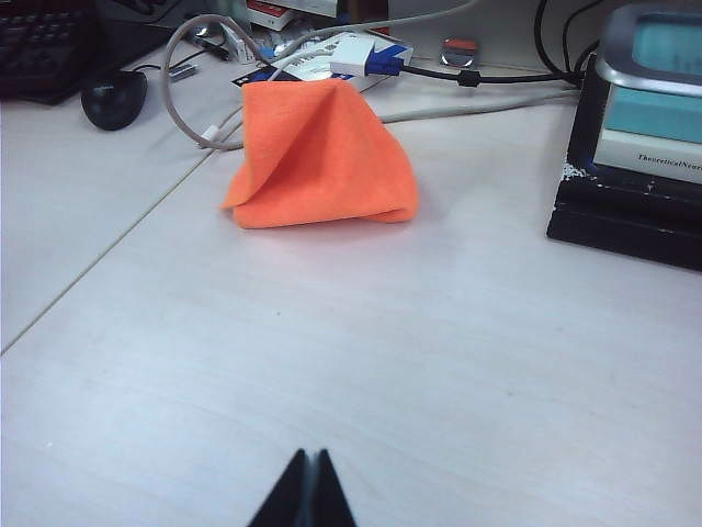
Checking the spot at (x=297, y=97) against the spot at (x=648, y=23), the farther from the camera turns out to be the spot at (x=648, y=23).
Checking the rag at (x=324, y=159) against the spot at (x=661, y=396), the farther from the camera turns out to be the rag at (x=324, y=159).
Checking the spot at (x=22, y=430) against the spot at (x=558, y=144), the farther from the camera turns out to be the spot at (x=558, y=144).
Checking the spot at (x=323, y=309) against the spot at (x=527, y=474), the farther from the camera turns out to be the spot at (x=323, y=309).
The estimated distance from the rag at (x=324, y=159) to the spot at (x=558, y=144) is twenty-four centimetres.
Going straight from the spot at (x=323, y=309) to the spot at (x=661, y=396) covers twenty-one centimetres.
